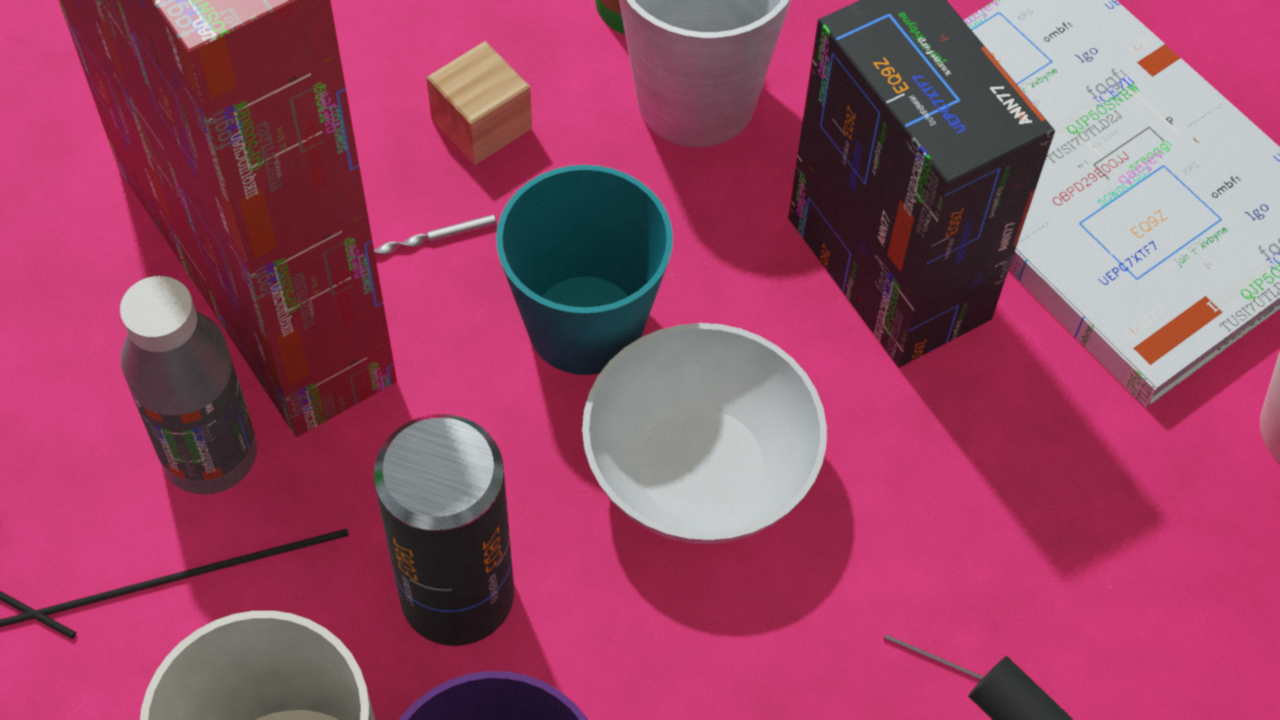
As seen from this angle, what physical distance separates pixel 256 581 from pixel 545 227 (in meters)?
0.218

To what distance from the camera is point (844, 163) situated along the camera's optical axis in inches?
37.24

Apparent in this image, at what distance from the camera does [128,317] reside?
0.849 metres

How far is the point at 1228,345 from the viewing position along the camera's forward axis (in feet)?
3.308

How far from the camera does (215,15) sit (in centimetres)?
72.2

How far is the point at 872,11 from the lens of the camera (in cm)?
90.4

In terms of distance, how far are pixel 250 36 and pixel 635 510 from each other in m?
0.312

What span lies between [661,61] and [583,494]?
0.218 meters

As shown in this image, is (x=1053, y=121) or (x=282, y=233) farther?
(x=1053, y=121)

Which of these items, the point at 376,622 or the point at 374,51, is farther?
the point at 374,51

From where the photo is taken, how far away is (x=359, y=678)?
0.795m

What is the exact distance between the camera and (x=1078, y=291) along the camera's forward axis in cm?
100.0

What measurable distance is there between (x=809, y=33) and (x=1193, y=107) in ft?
0.685

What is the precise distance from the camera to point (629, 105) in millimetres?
1076

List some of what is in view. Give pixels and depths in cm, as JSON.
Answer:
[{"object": "cube", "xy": [480, 102], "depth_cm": 102.8}, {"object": "cup", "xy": [584, 262], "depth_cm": 100.9}]

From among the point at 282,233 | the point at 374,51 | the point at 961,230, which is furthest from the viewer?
the point at 374,51

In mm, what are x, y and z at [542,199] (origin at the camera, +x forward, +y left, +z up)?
(964, 47, 77)

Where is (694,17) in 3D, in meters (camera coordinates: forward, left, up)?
(1.070, -0.029, 0.182)
